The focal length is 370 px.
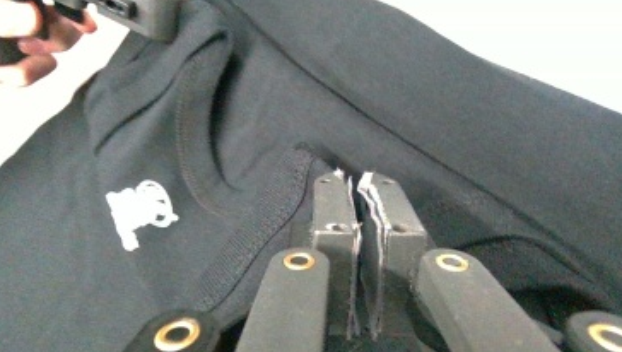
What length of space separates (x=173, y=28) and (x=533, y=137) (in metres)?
0.169

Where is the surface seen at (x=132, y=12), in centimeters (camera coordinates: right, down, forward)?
(-8.5, -7.8, 17.7)

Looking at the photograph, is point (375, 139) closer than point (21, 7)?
Yes

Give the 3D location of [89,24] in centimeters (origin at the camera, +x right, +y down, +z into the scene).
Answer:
(-13.6, -9.3, 22.8)

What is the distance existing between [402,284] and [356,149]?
79 mm

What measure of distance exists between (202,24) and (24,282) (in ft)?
0.562

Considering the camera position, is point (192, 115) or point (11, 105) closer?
point (192, 115)

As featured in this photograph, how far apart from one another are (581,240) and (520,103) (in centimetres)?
5.5

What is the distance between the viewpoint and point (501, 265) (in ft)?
0.293

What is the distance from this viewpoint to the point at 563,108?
0.133 meters

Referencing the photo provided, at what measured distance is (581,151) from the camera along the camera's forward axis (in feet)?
0.407

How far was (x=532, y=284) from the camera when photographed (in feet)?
0.281

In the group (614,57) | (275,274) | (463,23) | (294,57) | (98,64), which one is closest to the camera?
(275,274)

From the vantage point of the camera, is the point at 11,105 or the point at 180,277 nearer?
the point at 180,277

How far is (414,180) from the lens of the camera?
4.93 inches

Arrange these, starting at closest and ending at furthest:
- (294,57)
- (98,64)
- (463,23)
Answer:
1. (463,23)
2. (294,57)
3. (98,64)

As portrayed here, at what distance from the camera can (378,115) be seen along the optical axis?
16.0 centimetres

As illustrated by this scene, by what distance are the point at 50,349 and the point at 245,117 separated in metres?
0.144

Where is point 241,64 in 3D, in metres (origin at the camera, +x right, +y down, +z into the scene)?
(-0.037, -0.060, 0.198)

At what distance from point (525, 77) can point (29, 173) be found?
299 mm

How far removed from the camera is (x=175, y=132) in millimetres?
177

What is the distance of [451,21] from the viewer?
0.175m

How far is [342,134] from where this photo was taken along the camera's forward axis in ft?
0.516
